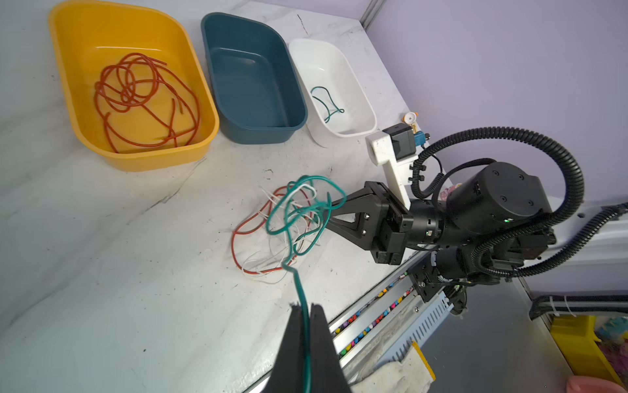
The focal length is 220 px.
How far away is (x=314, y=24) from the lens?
65.6cm

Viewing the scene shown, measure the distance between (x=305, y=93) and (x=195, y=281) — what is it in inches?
14.50

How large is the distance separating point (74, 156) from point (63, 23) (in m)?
0.17

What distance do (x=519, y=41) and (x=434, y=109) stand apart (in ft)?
0.77

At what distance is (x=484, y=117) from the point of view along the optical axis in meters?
0.63

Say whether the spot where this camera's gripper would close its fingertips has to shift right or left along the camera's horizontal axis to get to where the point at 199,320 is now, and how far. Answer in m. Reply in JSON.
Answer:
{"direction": "left", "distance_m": 0.145}

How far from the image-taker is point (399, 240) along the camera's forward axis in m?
0.25

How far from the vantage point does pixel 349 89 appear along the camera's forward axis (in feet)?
1.82

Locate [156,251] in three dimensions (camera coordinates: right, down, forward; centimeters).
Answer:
(-20.7, 7.3, 30.1)

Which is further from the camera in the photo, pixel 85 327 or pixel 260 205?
pixel 260 205

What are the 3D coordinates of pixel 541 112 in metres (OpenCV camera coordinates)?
(0.569, -0.184, 0.539)

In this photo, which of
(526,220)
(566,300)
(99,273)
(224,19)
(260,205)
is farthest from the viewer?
(566,300)

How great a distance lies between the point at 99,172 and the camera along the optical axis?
0.997 feet

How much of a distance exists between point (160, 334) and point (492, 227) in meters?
0.40

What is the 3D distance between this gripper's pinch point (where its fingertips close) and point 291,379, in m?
0.04

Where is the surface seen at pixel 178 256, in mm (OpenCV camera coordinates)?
(-182, 82, 310)

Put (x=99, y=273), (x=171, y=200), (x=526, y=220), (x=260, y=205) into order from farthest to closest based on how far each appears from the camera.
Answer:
(x=260, y=205) → (x=171, y=200) → (x=99, y=273) → (x=526, y=220)

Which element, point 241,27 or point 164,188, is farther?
point 241,27

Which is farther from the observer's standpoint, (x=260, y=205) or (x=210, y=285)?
(x=260, y=205)

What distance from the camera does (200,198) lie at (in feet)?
1.14

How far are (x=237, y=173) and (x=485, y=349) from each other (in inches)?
25.21

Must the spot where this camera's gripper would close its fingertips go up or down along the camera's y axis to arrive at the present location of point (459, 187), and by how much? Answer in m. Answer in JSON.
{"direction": "up", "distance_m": 0.057}

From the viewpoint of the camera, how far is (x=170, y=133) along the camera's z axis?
0.36 meters

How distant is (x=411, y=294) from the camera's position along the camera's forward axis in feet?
1.52

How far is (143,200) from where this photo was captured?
0.32 meters

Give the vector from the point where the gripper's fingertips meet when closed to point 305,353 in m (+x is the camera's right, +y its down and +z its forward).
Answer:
(0.000, -0.004, -0.026)

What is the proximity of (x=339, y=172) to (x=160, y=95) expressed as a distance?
358 mm
